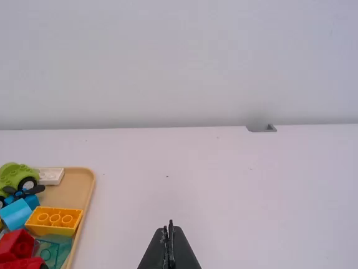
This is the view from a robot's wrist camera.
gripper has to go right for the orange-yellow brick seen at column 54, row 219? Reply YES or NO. NO.
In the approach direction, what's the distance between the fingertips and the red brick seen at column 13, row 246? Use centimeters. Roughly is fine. Roughly 12 cm ahead of the tips.
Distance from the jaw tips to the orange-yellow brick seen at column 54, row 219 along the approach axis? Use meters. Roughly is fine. The orange-yellow brick seen at column 54, row 219: 0.17 m.
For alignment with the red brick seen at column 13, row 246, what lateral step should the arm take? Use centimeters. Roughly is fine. It's 17 cm to the left.
